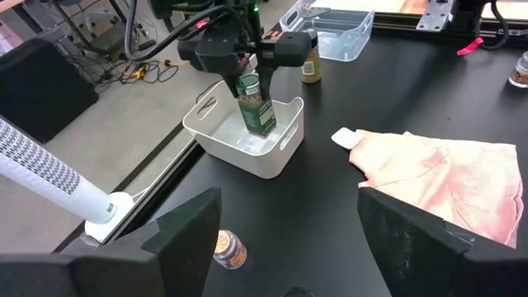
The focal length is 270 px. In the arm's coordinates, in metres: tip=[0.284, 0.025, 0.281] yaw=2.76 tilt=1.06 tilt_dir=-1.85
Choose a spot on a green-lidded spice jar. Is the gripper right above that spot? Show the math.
Green-lidded spice jar: pixel (254, 102)
Where the gripper would land: below the image
Gap right in the image: about -0.062 m
Gap up in the image: about 0.278 m
Image right, in the arm's axes = (cos(yaw), sin(yaw)) = (cos(2.76), sin(2.76)) = (-0.928, 0.372)
Image up, in the arm's axes = (-sin(yaw), cos(yaw)) = (-0.372, -0.928)
Move = gap right * image right + gap up * image up = -0.062 * (-0.928, 0.372) + 0.278 * (-0.372, -0.928) = (-0.046, -0.281) m
Target = tip + move = (0.284, 0.025) + (-0.046, -0.281) = (0.238, -0.256) m
Length of the move = sqrt((-0.046)^2 + (-0.281)^2) = 0.285 m
Lined up (within 0.02 m)? 0.285 >= 0.02, so no
